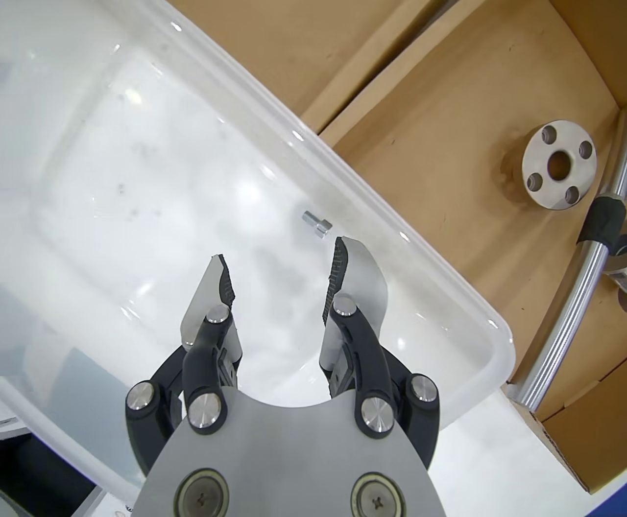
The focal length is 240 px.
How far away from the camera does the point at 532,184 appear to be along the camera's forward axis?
142 mm

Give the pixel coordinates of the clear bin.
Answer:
(353,187)

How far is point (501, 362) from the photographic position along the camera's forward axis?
19.1 cm

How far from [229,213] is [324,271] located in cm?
8.7

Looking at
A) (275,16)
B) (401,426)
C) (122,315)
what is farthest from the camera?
(122,315)

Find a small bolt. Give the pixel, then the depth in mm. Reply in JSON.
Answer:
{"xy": [318, 223], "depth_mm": 184}

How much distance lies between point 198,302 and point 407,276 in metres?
0.155

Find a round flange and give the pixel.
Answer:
[558,165]

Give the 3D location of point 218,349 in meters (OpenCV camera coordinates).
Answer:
(-0.027, 0.035, 0.075)

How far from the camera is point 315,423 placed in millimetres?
55

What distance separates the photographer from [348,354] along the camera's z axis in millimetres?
75

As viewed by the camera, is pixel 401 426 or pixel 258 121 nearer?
pixel 401 426

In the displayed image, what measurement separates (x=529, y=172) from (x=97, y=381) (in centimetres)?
39.2

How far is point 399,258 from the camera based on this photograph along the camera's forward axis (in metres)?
0.184

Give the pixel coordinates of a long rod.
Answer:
(567, 317)

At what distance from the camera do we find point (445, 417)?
0.671 ft

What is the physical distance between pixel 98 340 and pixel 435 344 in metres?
0.300

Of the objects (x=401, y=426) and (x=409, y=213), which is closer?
(x=401, y=426)

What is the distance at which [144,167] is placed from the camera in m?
0.183

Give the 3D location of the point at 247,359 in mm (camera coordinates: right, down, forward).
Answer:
(-47, 104, 204)

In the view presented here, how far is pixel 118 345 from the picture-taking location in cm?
20.6
